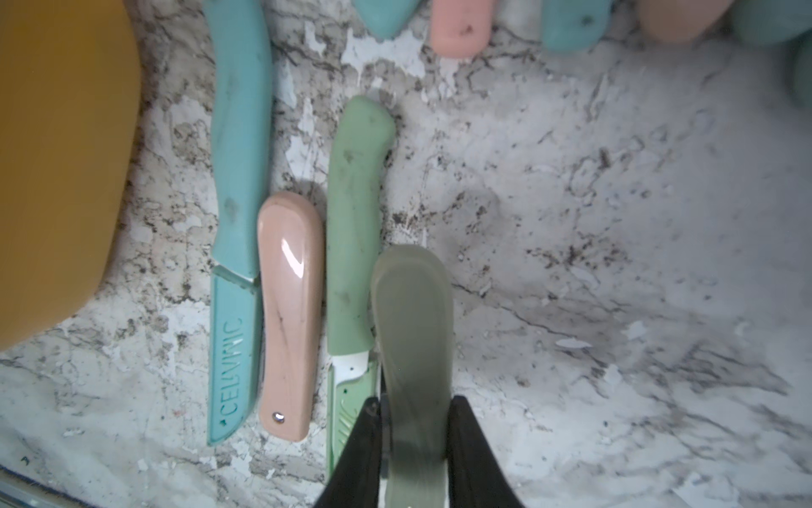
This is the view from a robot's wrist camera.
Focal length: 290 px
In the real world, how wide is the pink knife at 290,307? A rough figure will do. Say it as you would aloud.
Two centimetres
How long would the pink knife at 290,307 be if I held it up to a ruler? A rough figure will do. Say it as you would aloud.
Ten centimetres
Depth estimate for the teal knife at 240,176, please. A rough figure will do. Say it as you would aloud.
Ten centimetres
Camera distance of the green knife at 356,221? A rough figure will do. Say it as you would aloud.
Ten centimetres
